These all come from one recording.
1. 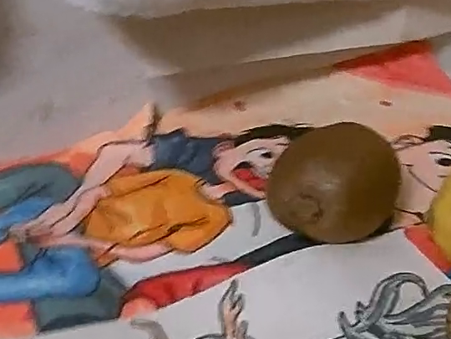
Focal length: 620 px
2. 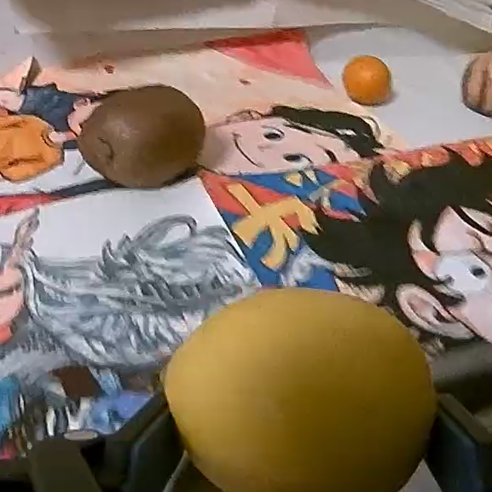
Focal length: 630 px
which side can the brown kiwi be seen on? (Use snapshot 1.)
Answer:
right
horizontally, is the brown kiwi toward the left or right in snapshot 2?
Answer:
left
